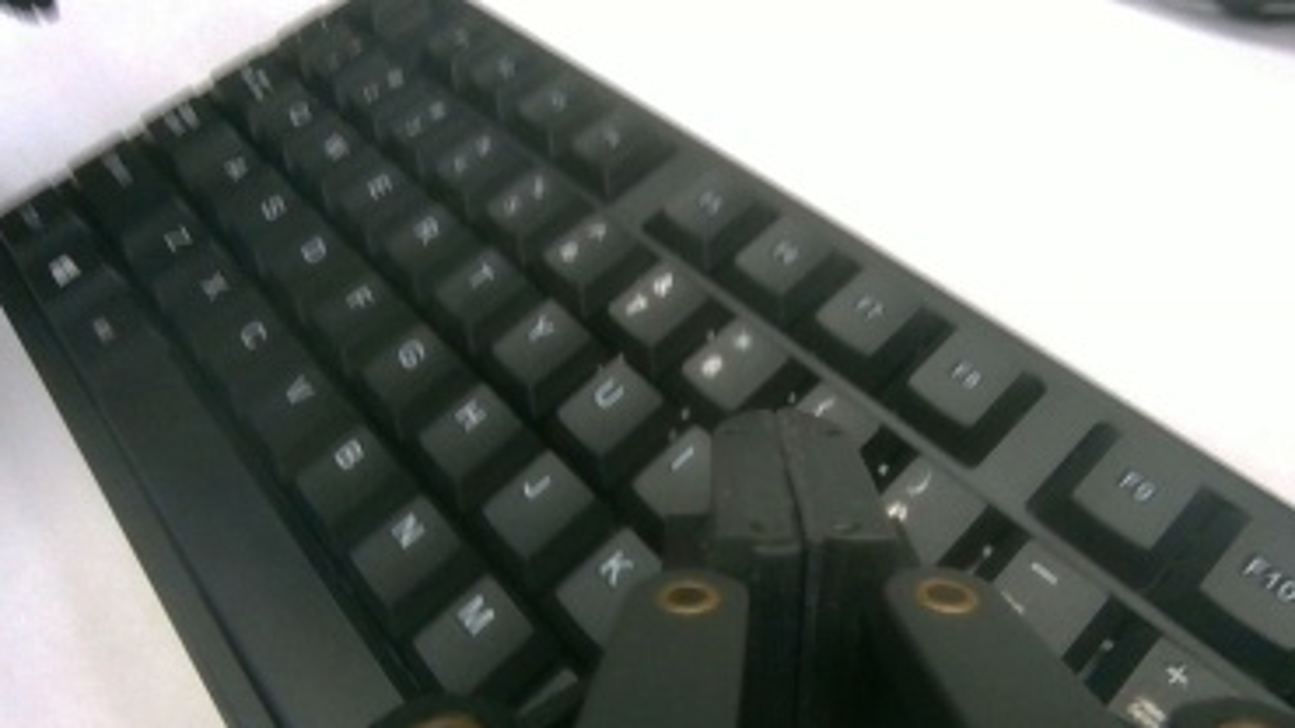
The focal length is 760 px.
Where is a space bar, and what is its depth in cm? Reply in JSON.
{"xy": [313, 670], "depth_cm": 10.8}
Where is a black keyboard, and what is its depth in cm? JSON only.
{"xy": [404, 299], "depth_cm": 14.1}
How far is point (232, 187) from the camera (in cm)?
16.0
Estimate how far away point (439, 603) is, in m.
0.110
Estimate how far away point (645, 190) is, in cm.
14.5
